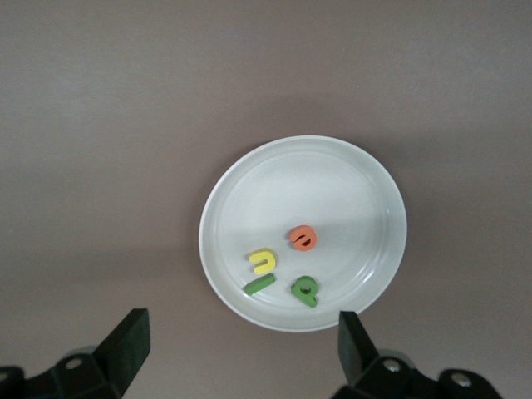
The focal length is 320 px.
### Operator question: is the beige plate located at x=219, y=200 to the gripper's left in this view? (yes/no)
yes

### For the gripper to line up with the beige plate located at x=219, y=200, what vertical move in the end effector's frame is needed? Measure in mm. Number only. Positive means up.
44

### How far in the gripper's pointing direction does the beige plate located at x=219, y=200 lie beyond the fingertips? Measure in mm. Number only.
140

